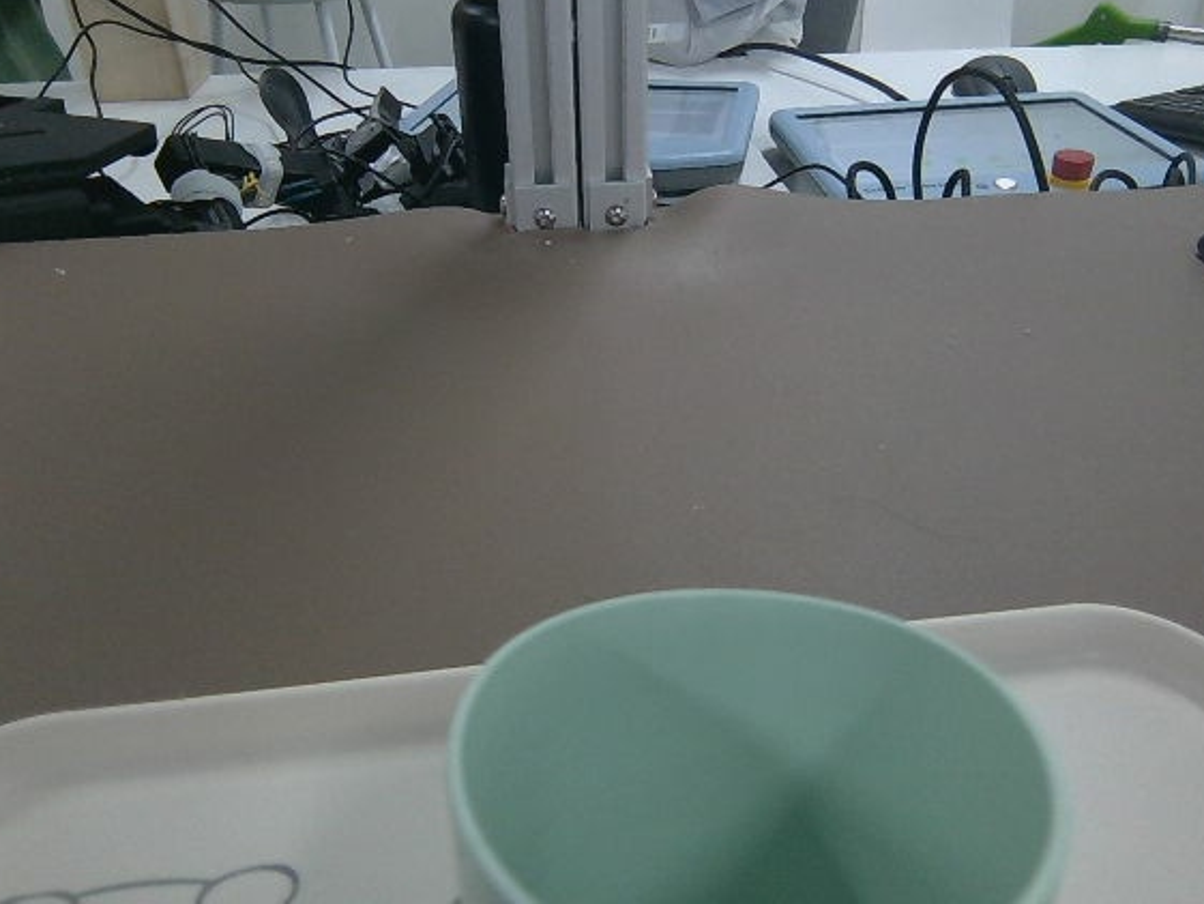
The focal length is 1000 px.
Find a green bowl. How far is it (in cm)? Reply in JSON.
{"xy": [698, 744], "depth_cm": 17.0}
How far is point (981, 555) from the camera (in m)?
0.284
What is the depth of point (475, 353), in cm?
37.7
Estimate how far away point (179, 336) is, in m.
0.388
